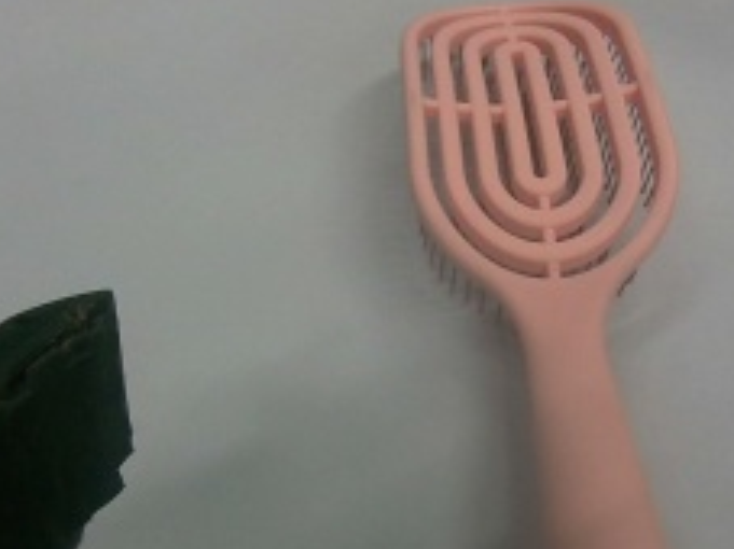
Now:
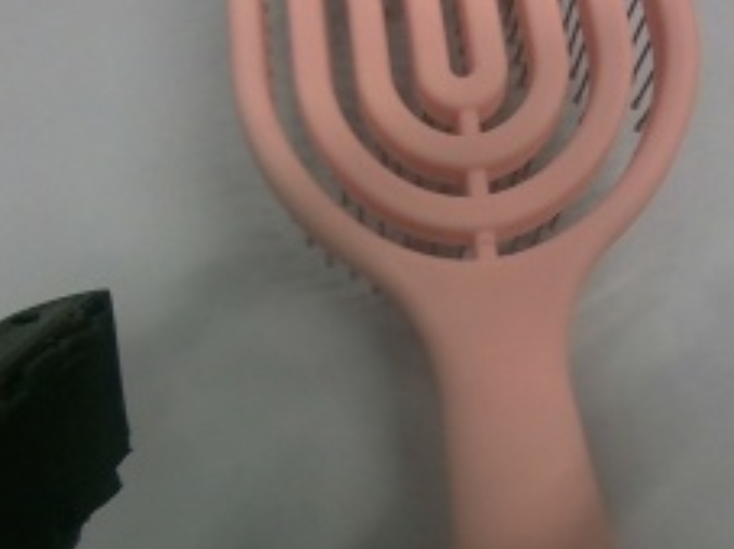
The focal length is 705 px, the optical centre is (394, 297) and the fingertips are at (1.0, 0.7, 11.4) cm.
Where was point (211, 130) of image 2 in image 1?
[375, 212]
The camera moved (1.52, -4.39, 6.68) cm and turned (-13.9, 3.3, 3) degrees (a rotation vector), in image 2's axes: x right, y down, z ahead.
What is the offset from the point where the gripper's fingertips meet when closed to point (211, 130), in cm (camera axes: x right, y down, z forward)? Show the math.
Same point in image 1: (375, 212)
Lens distortion: small
Without the rotation = (375, 212) rotated by (13.9, -3.3, -3) degrees = (322, 31)
Parallax in x = 322 - 211 = 111 px
Pixels from centre = 322 - 394 = -72 px
Depth = (focal length * move right - pixels from centre * move ahead) / parallax = (705 * 1.52 - (-72) * 6.68) / 111 = (1071.6 - (-480.96)) / 111 = 1552.56 / 111 = 14.0 cm
Right of the camera = (x - centre x) * depth / focal length = (211 - 394) * 14.0 / 705 = -3.6 cm
Down from the camera = (y - centre y) * depth / focal length = (130 - 297) * 14.0 / 705 = -3.3 cm
From the fingertips = (right, down, depth) - fingertips = (-3.6, -3.3, 14.0) - (1.0, 0.7, 11.4) = (-4.6, -4.0, 2.6) cm
Is that point where the fingertips would close? no
